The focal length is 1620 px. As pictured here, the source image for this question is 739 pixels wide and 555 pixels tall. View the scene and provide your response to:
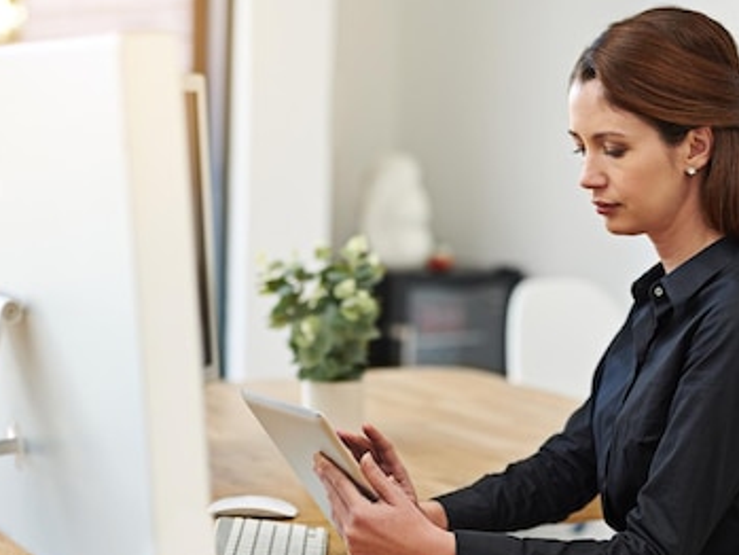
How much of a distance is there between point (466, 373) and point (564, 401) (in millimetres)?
327

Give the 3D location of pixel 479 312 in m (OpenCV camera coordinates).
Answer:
(0.35, 0.11, 5.16)

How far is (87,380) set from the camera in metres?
1.33

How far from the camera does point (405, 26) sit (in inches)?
225

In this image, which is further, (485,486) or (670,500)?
(485,486)

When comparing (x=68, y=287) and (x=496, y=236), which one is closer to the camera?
(x=68, y=287)

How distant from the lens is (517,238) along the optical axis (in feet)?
17.6

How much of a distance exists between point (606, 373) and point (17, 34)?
318 centimetres

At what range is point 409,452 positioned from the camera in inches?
103

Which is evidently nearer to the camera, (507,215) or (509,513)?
(509,513)

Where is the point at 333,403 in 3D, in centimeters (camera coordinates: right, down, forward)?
(-6, 21, 264)

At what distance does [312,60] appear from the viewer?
4.95m

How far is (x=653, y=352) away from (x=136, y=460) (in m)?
0.86

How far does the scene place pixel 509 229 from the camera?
17.7 ft

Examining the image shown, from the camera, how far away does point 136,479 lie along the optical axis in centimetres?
126

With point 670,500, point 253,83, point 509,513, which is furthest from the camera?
point 253,83

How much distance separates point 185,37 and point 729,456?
3531mm

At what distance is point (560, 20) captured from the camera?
517 centimetres

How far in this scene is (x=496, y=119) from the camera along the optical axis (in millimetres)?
5427

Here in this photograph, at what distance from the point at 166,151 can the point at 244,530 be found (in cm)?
92

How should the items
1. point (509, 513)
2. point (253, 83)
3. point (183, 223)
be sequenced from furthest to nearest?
point (253, 83)
point (509, 513)
point (183, 223)

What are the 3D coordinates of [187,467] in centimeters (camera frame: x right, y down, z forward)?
(-14, 15, 125)

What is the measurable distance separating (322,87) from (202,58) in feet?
1.29
